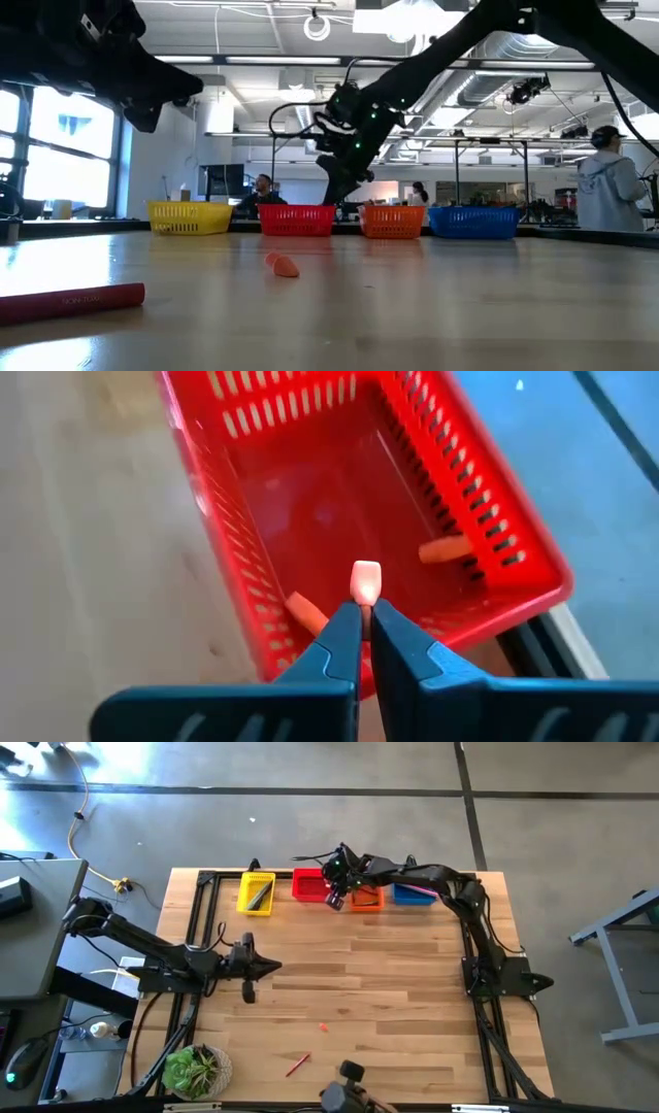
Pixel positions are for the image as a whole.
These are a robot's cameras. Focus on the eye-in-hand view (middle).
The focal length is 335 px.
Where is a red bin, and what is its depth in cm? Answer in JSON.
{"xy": [248, 433], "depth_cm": 18.3}
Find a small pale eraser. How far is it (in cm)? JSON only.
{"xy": [366, 580], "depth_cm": 10.6}
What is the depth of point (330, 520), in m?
0.180
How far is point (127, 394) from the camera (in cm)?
19.4
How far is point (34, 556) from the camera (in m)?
0.165
